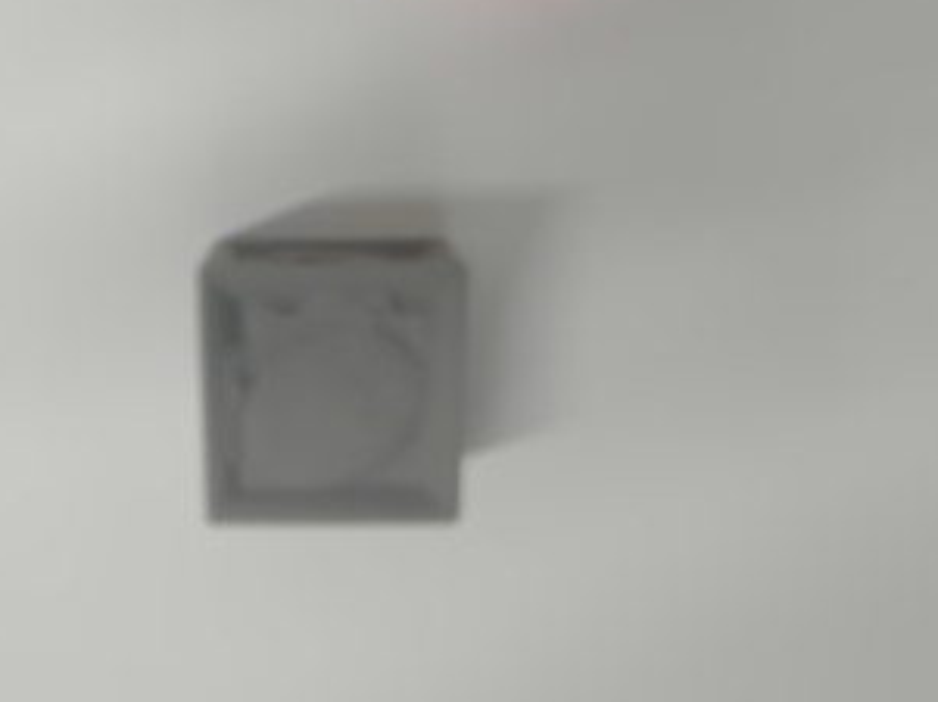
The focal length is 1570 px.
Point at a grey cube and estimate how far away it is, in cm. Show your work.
Pixel: (328, 335)
Endpoints: (207, 377), (462, 377)
Span in pixels = 462 - 207 = 255 px
Physical span ≈ 5.2 cm
Distance from the camera = focal length × physical span / span in pixels = 1570 × 5.2 / 255 = 32.0 cm
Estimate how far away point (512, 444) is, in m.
0.38
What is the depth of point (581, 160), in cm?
35.9
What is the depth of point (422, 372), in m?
0.32
